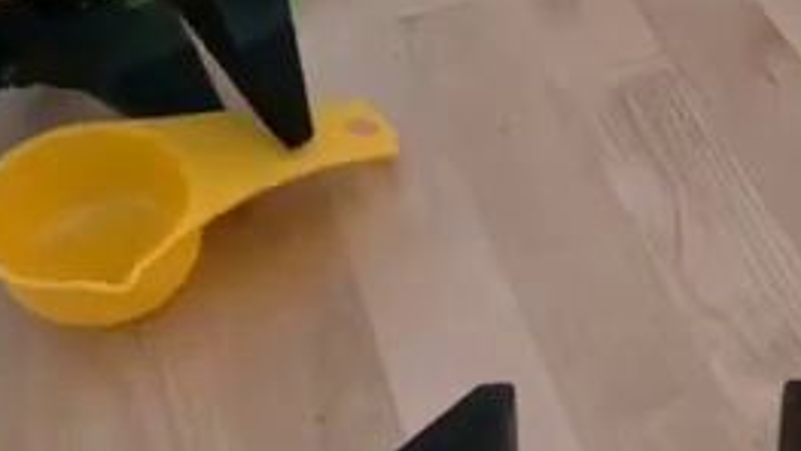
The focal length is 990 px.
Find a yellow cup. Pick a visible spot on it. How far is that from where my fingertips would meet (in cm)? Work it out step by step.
Where the fingertips would meet: pixel (646, 422), depth ≈ 10.9 cm
Yellow cup: pixel (95, 202), depth ≈ 31.3 cm
Forward = object depth - fingertip depth = 31.3 - 10.9 = 20.4 cm
Right of the fingertips ≈ -15.5 cm
Down from the fingertips ≈ -3.5 cm
Distance = √(forward² + right² + down²) = √(20.4² + (-15.5)² + (-3.5)²) = 25.9 cm
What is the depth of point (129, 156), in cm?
30.7
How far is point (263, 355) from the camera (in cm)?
30.3
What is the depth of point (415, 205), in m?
0.34
